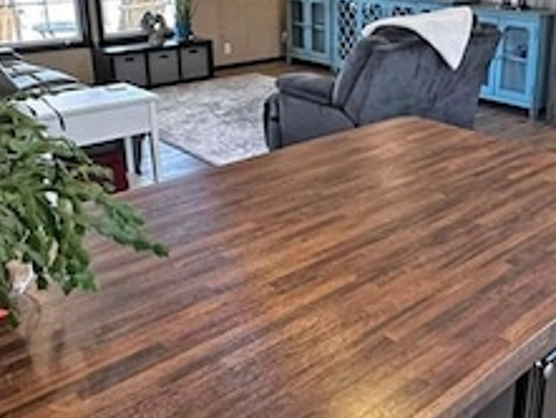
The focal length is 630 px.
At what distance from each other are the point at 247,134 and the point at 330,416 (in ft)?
13.5

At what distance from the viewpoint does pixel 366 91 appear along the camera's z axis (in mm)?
3335

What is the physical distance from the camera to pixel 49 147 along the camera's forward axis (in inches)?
38.7

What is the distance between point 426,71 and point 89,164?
276 centimetres

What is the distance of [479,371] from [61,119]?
259cm

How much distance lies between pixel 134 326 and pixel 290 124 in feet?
9.45

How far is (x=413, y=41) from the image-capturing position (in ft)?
10.8

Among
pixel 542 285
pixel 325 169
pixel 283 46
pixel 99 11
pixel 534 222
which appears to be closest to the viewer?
pixel 542 285

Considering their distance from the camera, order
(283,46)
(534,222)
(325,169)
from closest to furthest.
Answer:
(534,222) → (325,169) → (283,46)

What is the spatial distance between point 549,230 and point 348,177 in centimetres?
53

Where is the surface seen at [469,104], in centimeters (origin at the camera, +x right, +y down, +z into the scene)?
(124, -67, 386)

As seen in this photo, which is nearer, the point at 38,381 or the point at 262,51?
the point at 38,381

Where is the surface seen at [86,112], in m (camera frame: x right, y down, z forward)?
(-0.91, -0.50, 3.28)

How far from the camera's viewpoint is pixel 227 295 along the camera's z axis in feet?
3.67

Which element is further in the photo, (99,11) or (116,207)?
(99,11)

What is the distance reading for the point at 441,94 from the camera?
3.64 m

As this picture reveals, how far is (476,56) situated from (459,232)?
2.69 meters

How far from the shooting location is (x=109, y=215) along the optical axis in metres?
0.99

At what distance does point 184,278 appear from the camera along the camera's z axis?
46.4 inches

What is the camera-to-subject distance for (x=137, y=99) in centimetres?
344

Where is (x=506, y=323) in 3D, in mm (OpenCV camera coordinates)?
(369, 180, 989)

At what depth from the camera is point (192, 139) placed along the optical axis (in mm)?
4809

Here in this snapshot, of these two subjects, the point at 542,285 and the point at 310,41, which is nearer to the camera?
the point at 542,285
